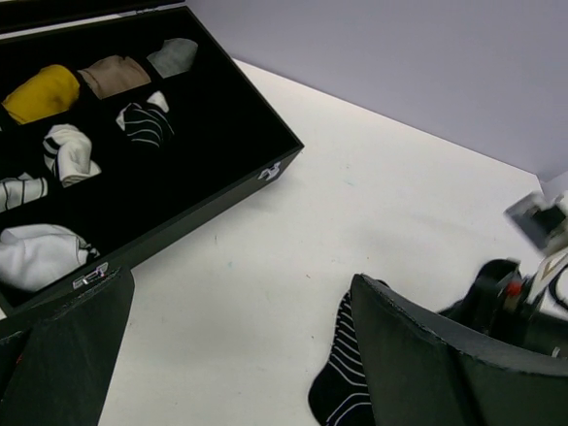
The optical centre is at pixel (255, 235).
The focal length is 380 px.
<question>What is the position of the sock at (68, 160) relative to the gripper's fingertip point, as x, y, z in centimetres with camera axes x right, y down, z forward?</question>
<answer>(-17.3, -8.9, 21.0)</answer>
